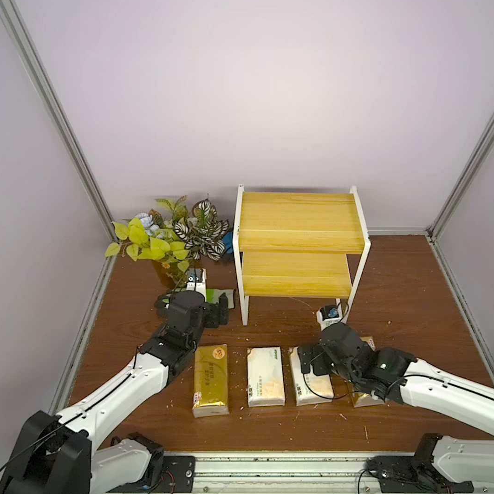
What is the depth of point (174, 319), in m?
0.634
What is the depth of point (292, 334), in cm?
97.9
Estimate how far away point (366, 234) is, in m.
0.728
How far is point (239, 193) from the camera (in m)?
0.827
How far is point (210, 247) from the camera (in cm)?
90.0
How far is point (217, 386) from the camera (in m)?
0.810
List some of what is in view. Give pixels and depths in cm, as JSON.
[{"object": "artificial green leafy plant", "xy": [174, 231], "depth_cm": 84.9}]
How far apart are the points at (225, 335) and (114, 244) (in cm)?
40.0
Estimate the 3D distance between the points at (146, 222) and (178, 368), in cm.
44.1
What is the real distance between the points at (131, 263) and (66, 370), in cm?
38.0
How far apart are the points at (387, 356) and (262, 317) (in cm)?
47.3
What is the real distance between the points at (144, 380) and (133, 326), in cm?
49.0
